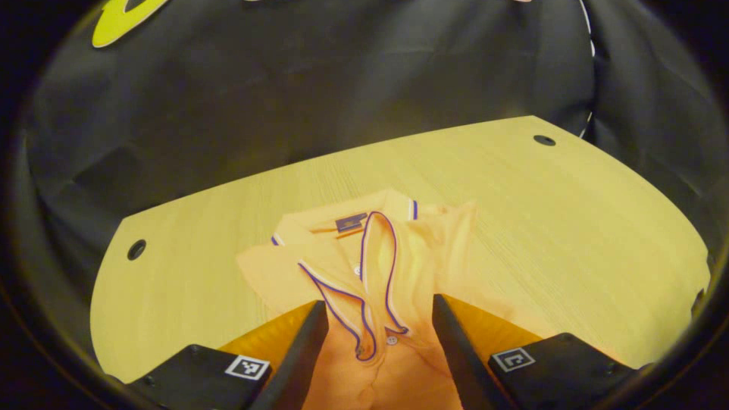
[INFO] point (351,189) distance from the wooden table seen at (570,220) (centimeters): 33.1
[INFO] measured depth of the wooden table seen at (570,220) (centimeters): 23.3
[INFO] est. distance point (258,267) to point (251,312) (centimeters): 6.6
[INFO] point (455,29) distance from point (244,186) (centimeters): 57.3
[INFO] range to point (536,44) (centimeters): 37.2
